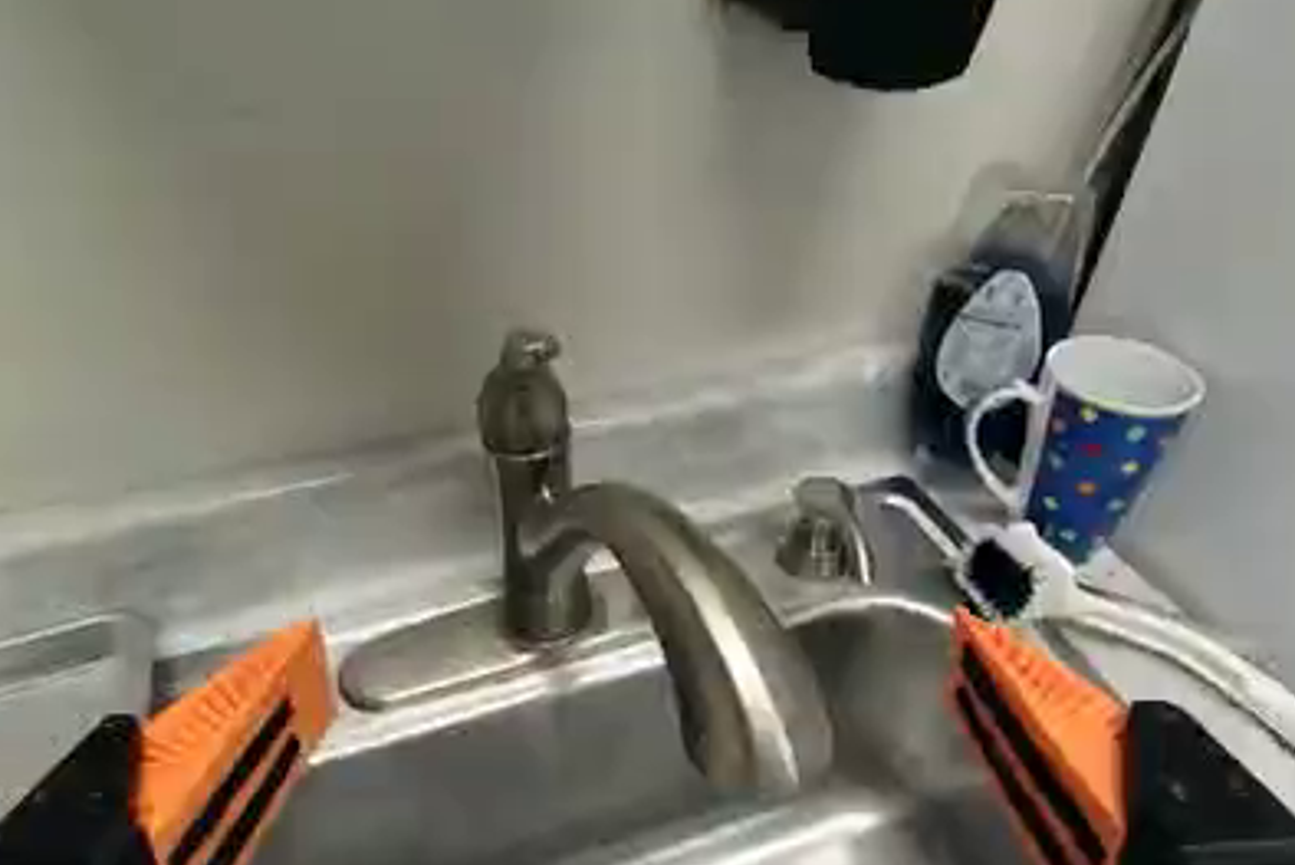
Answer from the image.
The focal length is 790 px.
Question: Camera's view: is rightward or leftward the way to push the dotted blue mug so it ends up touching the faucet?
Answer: Leftward

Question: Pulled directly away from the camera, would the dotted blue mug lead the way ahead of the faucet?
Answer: Yes

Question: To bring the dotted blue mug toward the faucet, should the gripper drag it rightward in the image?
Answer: No

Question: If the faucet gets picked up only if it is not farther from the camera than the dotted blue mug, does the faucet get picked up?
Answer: Yes

